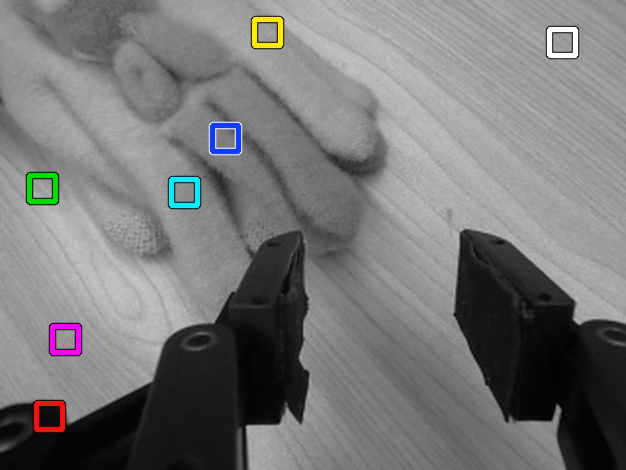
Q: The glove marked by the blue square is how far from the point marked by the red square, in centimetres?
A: 9.6 centimeters
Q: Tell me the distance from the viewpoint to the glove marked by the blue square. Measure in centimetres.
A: 13.7 centimeters
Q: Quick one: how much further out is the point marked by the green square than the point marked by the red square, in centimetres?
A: 11.3 centimeters
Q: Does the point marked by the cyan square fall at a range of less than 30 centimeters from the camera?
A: yes
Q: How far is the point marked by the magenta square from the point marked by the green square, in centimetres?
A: 6.0 centimeters
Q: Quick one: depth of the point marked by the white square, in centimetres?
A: 17.0 centimeters
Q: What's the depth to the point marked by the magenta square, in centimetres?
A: 15.2 centimeters
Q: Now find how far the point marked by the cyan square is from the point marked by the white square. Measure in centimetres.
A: 16.4 centimeters
